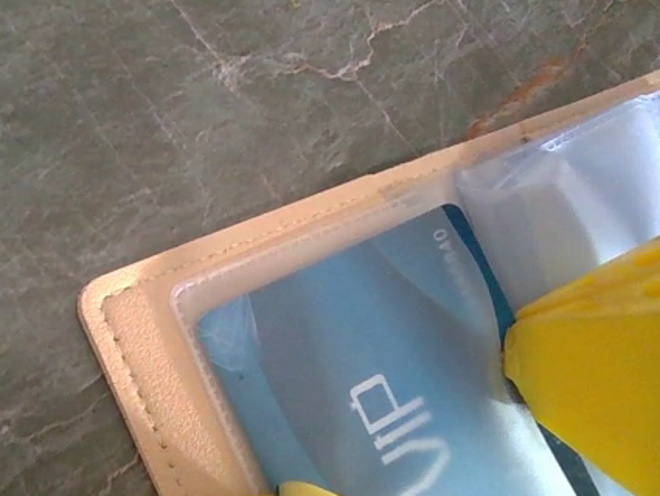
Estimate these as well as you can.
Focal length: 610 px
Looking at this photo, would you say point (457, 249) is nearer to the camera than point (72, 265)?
nope
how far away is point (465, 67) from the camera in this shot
142 mm
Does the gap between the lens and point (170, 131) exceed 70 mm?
yep
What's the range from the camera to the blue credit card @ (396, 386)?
107 mm
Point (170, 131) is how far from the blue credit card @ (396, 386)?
59 mm
